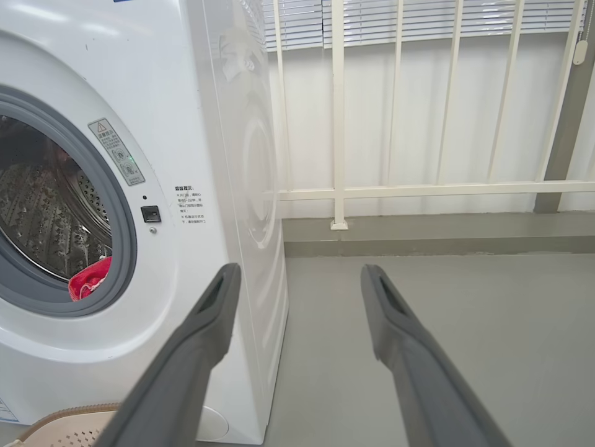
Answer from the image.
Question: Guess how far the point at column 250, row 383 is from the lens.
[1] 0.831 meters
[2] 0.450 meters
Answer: 2

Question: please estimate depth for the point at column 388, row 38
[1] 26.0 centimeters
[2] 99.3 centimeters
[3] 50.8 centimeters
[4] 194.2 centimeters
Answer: 2

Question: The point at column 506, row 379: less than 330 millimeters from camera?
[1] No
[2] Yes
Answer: 1

